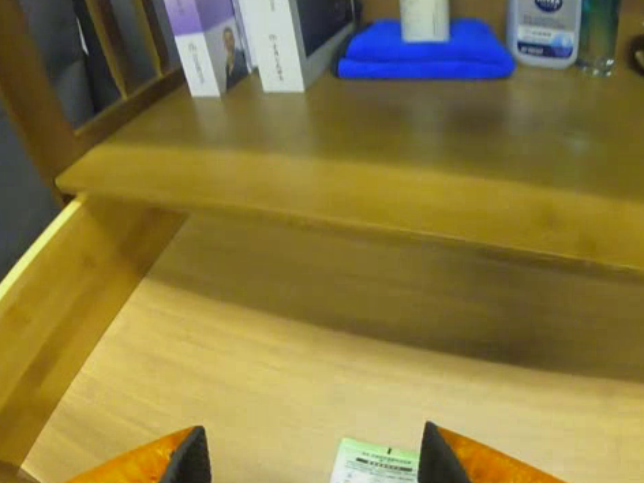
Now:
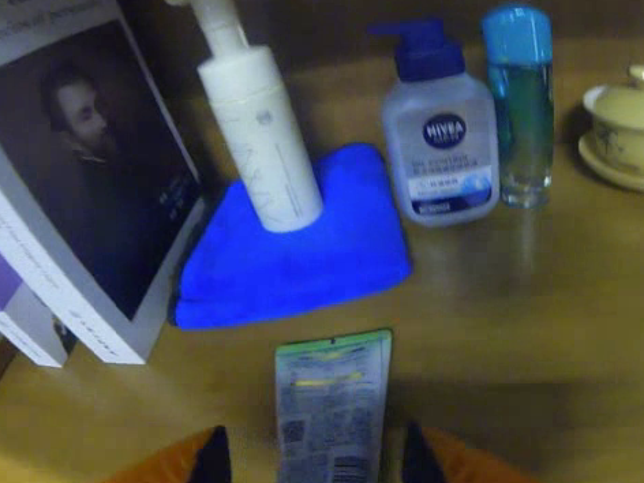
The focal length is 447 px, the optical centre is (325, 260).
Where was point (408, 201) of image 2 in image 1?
[516, 40]
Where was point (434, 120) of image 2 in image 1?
out of view
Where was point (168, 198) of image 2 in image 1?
[340, 11]
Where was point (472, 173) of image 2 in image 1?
[561, 33]
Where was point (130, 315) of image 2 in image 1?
[307, 54]
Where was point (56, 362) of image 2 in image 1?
[216, 91]
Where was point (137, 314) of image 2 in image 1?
[311, 56]
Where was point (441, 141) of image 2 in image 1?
[545, 6]
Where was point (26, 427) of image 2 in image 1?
[167, 132]
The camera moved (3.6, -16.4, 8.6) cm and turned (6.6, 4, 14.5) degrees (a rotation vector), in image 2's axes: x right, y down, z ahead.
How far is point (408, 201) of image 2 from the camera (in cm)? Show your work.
In image 1: (516, 40)
Lens distortion: too large to triangulate
Depth by eye ~ 25.7 cm
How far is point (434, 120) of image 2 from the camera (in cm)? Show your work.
In image 1: out of view, so can't triangulate
Depth by eye ~ 21.2 cm
